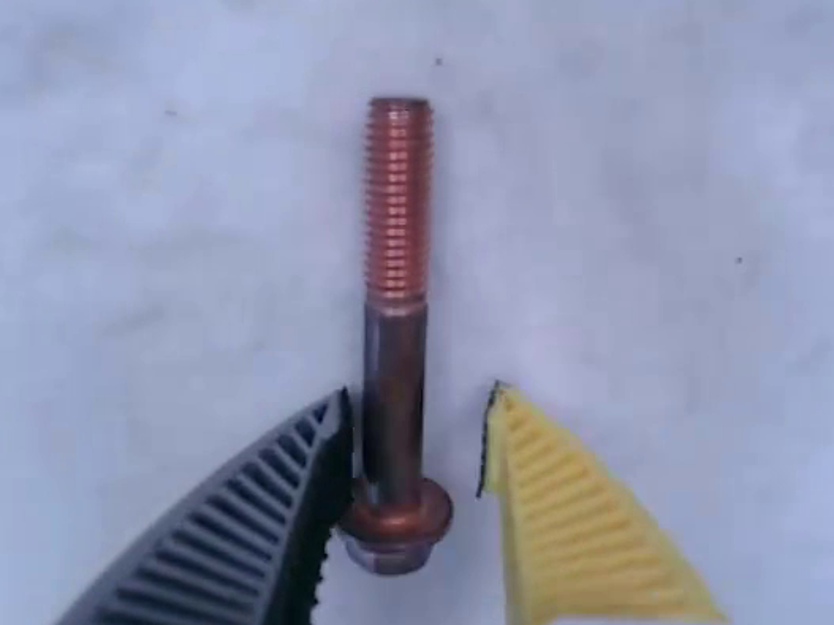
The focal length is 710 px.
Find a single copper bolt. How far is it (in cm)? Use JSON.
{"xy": [398, 285], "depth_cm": 11.0}
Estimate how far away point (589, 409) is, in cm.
13.1
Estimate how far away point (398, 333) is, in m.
0.111
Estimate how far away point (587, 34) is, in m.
0.106
